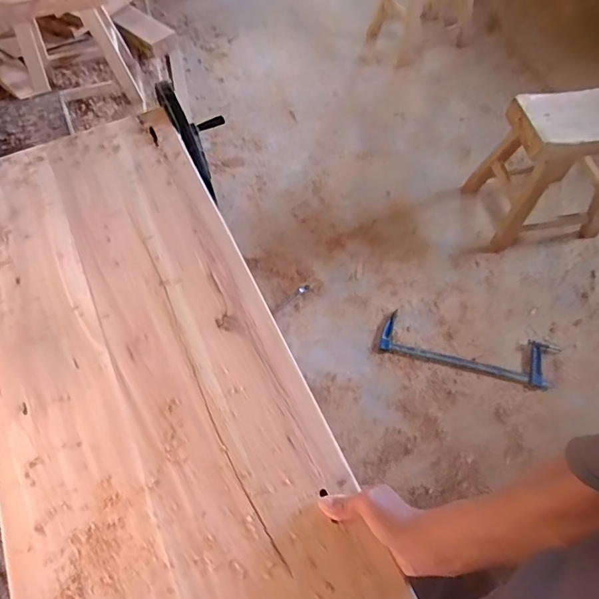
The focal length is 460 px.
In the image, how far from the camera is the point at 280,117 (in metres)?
2.175

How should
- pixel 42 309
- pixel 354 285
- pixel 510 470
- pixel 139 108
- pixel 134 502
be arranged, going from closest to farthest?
pixel 134 502 → pixel 42 309 → pixel 510 470 → pixel 354 285 → pixel 139 108

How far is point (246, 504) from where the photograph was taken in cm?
55.1

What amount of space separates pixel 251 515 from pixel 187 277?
13.94 inches

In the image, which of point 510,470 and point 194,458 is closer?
point 194,458

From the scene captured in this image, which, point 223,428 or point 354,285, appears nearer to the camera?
point 223,428

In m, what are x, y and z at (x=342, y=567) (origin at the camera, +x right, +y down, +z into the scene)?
(0.048, 0.300, 0.517)

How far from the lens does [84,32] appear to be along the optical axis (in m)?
2.228

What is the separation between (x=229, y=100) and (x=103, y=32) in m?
0.583

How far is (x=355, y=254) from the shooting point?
5.940 ft

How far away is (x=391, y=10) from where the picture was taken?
7.268ft

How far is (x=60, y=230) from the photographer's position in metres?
0.759

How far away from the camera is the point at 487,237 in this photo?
6.080 feet

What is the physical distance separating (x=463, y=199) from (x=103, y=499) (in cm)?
170.4

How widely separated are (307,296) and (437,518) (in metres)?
1.330

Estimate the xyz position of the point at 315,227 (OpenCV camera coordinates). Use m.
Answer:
(0.064, -0.294, 1.880)

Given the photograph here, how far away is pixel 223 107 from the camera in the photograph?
2.227 metres

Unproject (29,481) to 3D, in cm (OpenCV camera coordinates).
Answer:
(-33.3, 22.4, 56.9)

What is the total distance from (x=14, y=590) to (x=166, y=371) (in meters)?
0.289

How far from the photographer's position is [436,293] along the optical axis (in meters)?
1.665

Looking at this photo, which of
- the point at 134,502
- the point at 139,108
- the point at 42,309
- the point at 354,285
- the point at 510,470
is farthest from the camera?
the point at 139,108

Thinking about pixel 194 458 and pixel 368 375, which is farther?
pixel 368 375

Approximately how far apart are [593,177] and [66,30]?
2.395m
